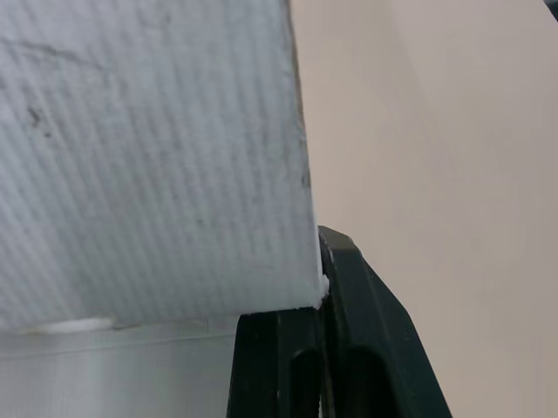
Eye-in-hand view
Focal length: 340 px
Looking at this photo, what's the depth of the point at (153, 292)?
[A] 1.2 cm [B] 2.0 cm [C] 3.5 cm [D] 6.0 cm
D

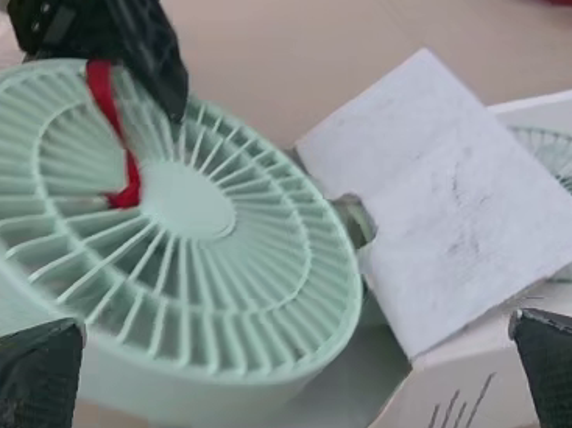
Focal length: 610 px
Looking at this photo, what's the depth of the point at (406, 159)?
[A] 15.4 cm [B] 80.5 cm [C] 26.8 cm [D] 46.4 cm
C

